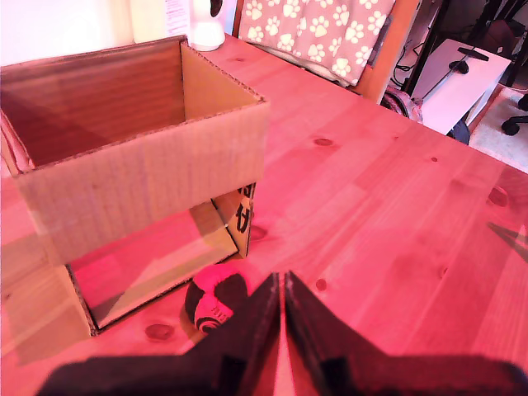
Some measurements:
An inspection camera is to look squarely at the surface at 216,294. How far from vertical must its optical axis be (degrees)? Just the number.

10

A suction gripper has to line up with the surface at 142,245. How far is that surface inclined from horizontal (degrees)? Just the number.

23

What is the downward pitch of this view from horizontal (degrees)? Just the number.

45

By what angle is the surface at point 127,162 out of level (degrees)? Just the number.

88

